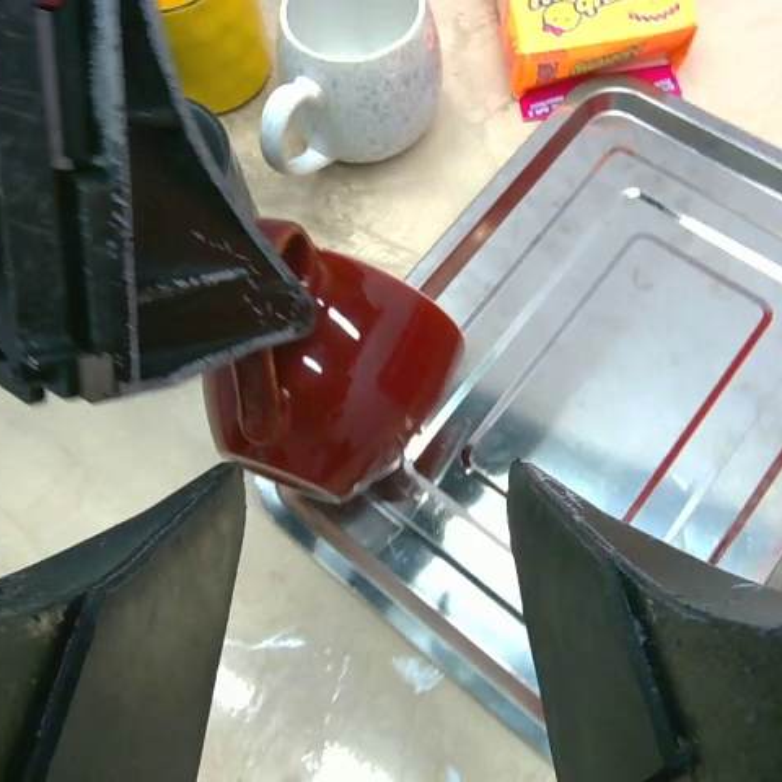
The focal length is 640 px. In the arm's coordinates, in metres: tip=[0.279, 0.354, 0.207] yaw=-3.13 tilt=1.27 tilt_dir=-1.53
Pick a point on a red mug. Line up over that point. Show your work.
Red mug: pixel (321, 411)
Spot straight below the gripper: (416, 577)
Error right in the picture ≈ -0.026 m
Error up in the picture ≈ 0.044 m
Picture right, in the arm's axes = (cos(yaw), sin(yaw)) = (cos(-3.13), sin(-3.13)) = (-1.000, -0.012)
Picture up, in the arm's axes = (-sin(yaw), cos(yaw)) = (0.012, -1.000)
Move = error right · picture right + error up · picture up = -0.026 · (-1.000, -0.012) + 0.044 · (0.012, -1.000) = (0.027, -0.044) m
Target = tip + move = (0.279, 0.354) + (0.027, -0.044) = (0.306, 0.310) m
Length of the move = √(0.027² + (-0.044)²) = 0.052 m
Lined up before moving (within 0.02 m)? 0.052 ≥ 0.02, so no
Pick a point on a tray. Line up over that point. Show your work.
Tray: pixel (662, 289)
Spot straight below the gripper: (416, 577)
Error right in the picture ≈ 0.144 m
Error up in the picture ≈ 0.154 m
Picture right, in the arm's axes = (cos(yaw), sin(yaw)) = (cos(-3.13), sin(-3.13)) = (-1.000, -0.012)
Picture up, in the arm's axes = (-sin(yaw), cos(yaw)) = (0.012, -1.000)
Move = error right · picture right + error up · picture up = 0.144 · (-1.000, -0.012) + 0.154 · (0.012, -1.000) = (-0.142, -0.156) m
Target = tip + move = (0.279, 0.354) + (-0.142, -0.156) = (0.137, 0.198) m
Length of the move = √((-0.142)² + (-0.156)²) = 0.211 m
Lined up before moving (within 0.02 m)? 0.211 ≥ 0.02, so no
